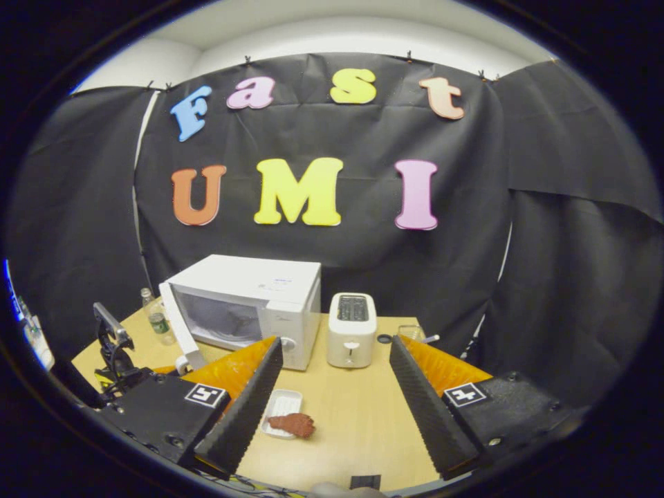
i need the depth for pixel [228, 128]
Roughly 0.806 metres.
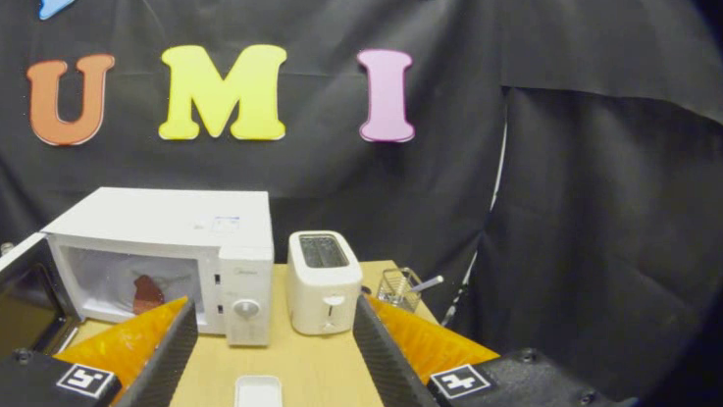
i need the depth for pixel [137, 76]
Roughly 0.647 metres.
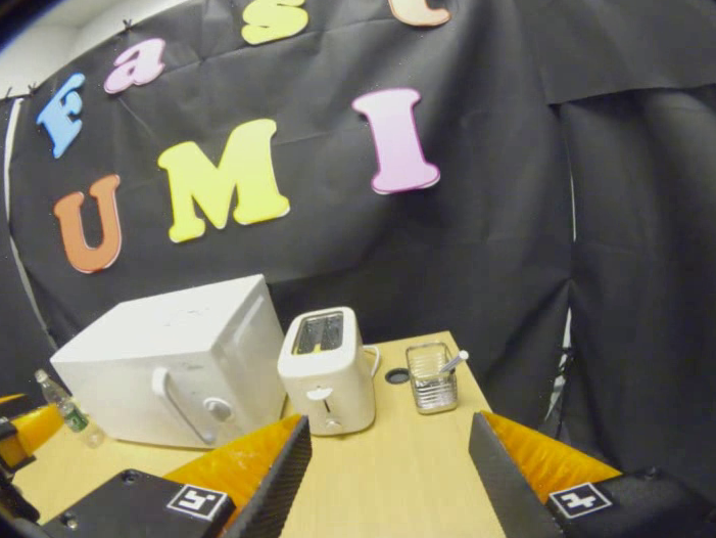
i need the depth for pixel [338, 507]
Roughly 0.324 metres.
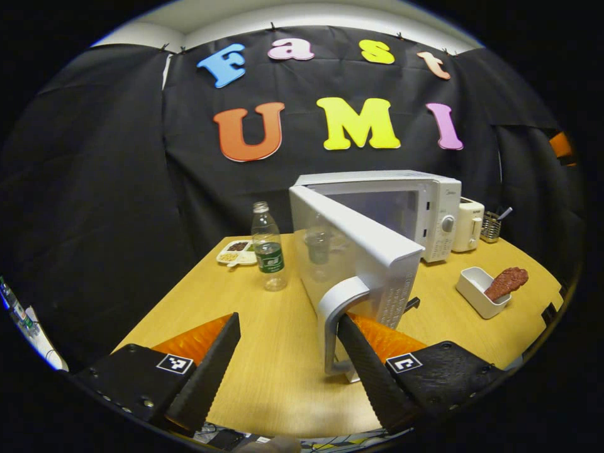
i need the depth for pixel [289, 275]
Roughly 0.484 metres.
